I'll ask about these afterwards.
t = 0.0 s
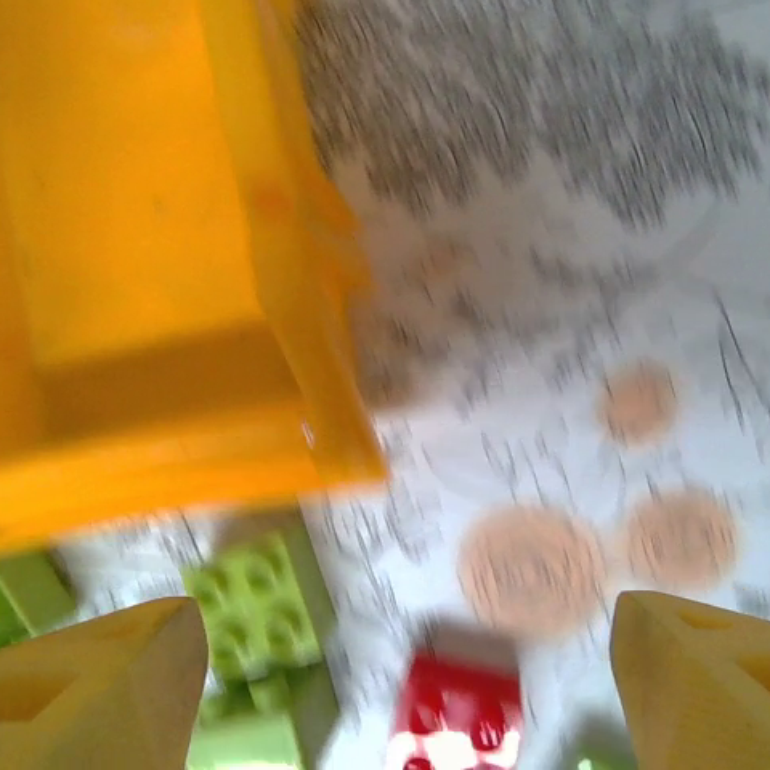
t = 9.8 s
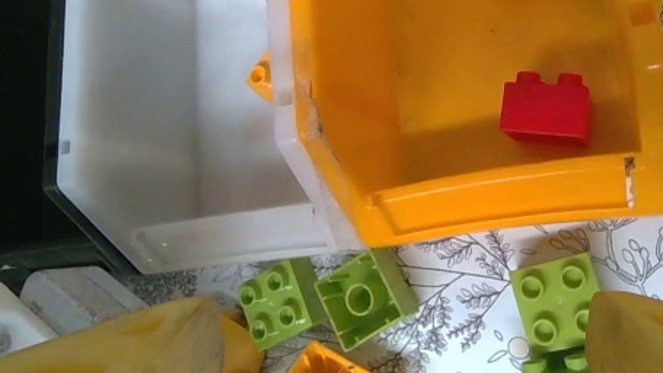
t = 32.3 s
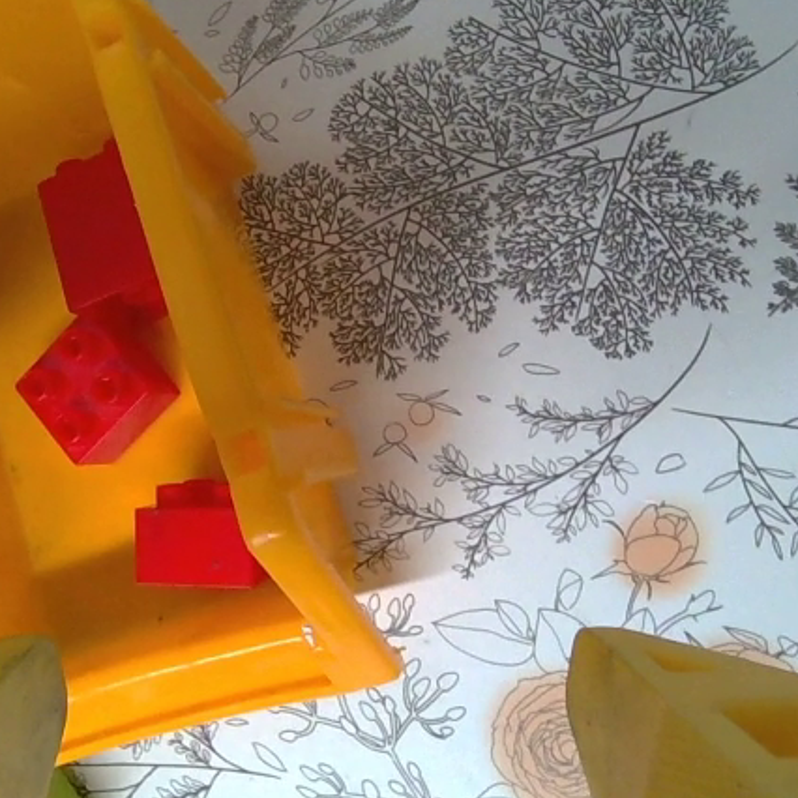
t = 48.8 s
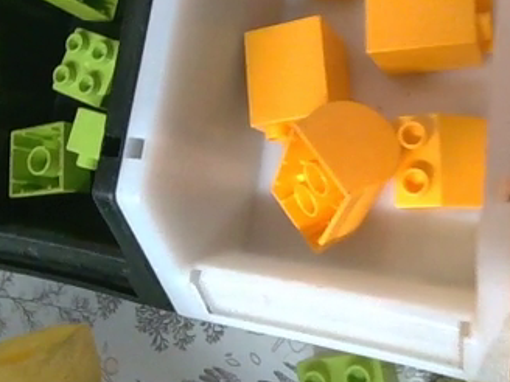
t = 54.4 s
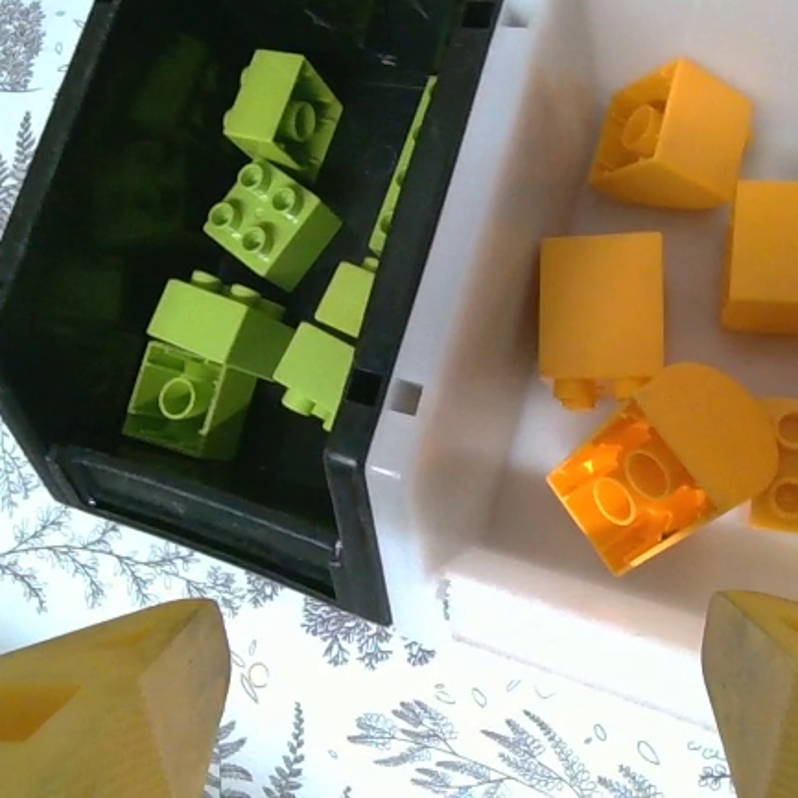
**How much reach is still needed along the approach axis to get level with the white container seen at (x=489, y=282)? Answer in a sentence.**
Measured along the approach axis, the fingertips are short of the white container seen at (x=489, y=282) by 8.2 cm.

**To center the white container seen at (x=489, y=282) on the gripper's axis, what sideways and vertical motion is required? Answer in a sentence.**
In the wrist camera view, aligning the jaws with the white container seen at (x=489, y=282) takes a move of 0.7 cm right and 1.9 cm up.

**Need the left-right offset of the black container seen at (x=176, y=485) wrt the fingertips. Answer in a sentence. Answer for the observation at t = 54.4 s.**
The left/right displacement of the black container seen at (x=176, y=485) relative to the tool tip is 7.8 cm left.

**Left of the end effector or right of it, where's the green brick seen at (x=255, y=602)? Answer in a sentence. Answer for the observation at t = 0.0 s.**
For alignment with the green brick seen at (x=255, y=602), the direction of travel is left.

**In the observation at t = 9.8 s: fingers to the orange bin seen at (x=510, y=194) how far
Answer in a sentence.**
The separation between the fingertips and the orange bin seen at (x=510, y=194) measures 12.0 cm.

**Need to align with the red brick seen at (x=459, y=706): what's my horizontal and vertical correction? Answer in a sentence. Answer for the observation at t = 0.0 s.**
Lining up the fingers on the red brick seen at (x=459, y=706) means moving them 1.4 cm right and 6.9 cm down.

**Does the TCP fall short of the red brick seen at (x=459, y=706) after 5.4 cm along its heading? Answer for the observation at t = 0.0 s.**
no

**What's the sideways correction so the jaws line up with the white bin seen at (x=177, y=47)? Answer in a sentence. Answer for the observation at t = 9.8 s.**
The lateral shift required before the jaws line up with the white bin seen at (x=177, y=47) is 12.1 cm left.

